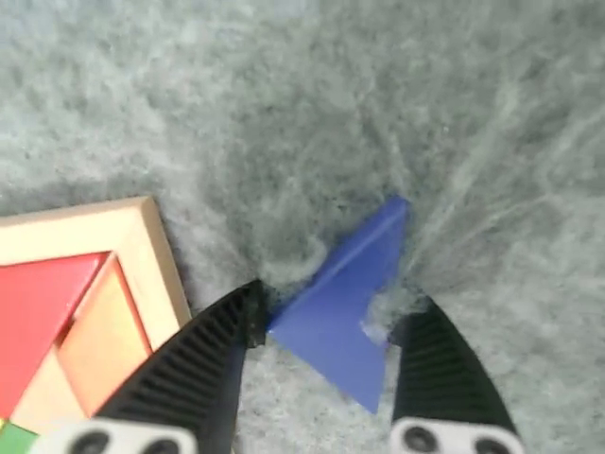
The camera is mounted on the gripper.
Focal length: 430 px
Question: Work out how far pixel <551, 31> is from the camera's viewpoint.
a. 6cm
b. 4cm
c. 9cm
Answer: c

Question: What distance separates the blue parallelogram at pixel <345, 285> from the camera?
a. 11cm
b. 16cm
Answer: a

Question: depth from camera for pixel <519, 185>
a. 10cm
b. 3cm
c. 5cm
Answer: a

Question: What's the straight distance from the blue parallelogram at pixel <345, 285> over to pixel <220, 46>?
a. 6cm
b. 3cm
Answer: a

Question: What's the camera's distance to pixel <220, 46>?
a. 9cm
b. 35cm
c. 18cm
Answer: a

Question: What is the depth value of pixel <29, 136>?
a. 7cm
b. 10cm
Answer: b

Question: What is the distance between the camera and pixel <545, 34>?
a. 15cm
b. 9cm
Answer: b

